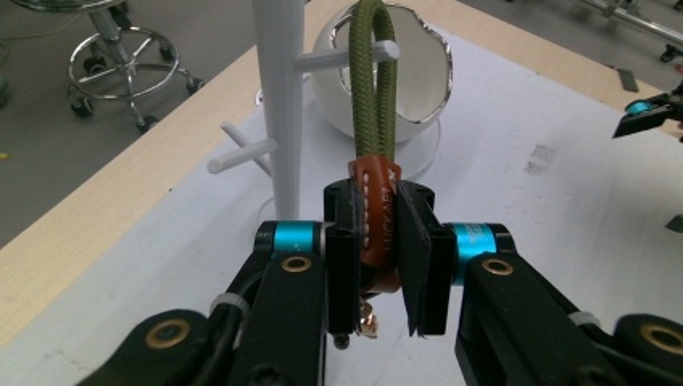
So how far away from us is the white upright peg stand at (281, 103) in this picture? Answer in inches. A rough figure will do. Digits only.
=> 7
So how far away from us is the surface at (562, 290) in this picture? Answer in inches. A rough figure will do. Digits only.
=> 12
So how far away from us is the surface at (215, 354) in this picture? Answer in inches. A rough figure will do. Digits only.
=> 2
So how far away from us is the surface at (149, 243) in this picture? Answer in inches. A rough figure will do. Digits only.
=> 12
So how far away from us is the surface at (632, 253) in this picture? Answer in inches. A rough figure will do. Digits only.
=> 13
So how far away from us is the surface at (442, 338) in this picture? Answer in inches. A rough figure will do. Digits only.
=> 11
